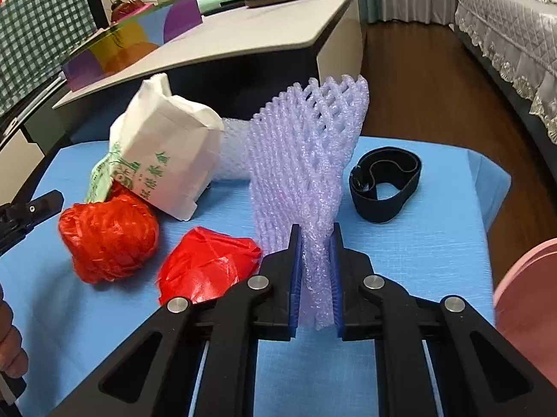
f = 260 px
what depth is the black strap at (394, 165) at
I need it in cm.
19 cm from the camera.
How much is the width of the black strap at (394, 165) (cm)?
Around 5 cm across.
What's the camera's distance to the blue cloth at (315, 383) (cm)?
Roughly 11 cm.
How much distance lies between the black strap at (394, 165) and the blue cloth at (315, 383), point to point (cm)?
approx 16 cm
